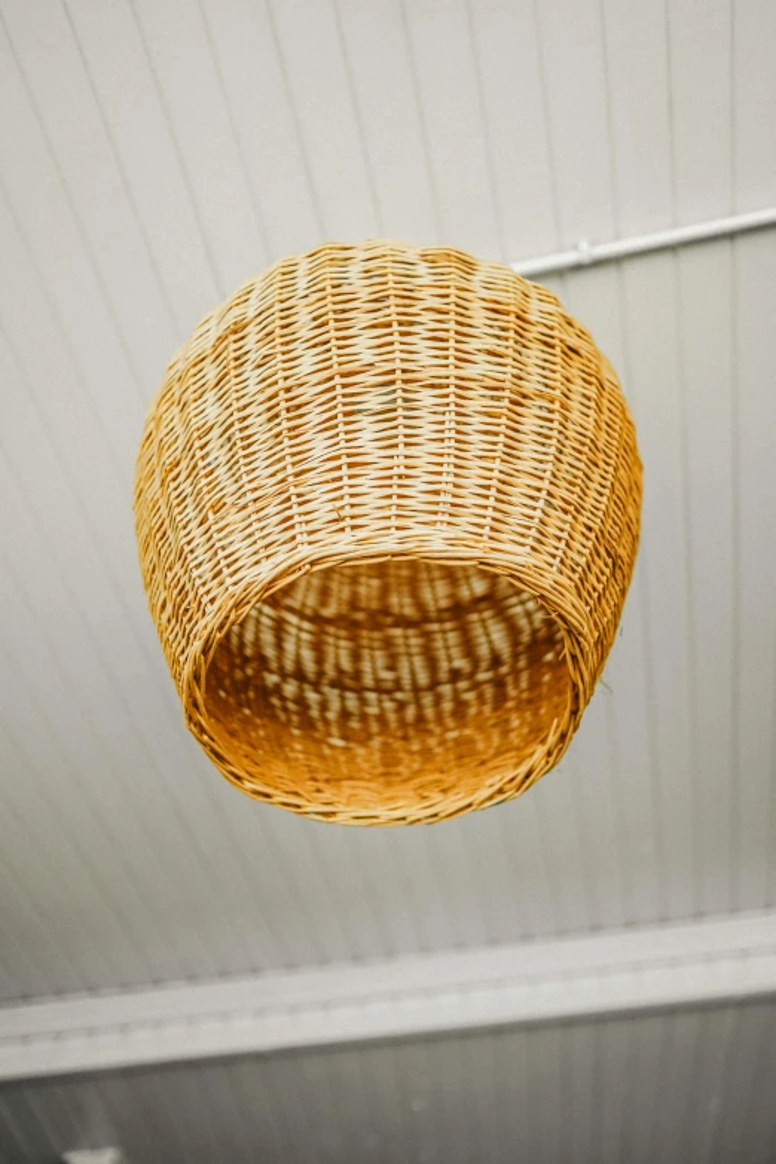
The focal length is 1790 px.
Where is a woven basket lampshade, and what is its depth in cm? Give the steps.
Pixel: (385, 532)
Edge pixels: (372, 822), (399, 247)
Size in the image = √((399 − 372)² + (822 − 247)²) = 576 px
True size ≈ 42.0 cm
Depth = focal length × true size ÷ size in the image = 1790 × 42.0 ÷ 576 = 130.5 cm
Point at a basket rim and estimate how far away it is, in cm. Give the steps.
Pixel: (381, 813)
Edge pixels: (185, 671), (583, 706)
Size in the image = √((583 − 185)² + (706 − 671)²) = 400 px
True size ≈ 28.6 cm
Depth = focal length × true size ÷ size in the image = 1790 × 28.6 ÷ 400 = 128.0 cm
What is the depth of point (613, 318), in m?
1.87
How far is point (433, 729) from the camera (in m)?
1.53
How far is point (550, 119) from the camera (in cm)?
174.3
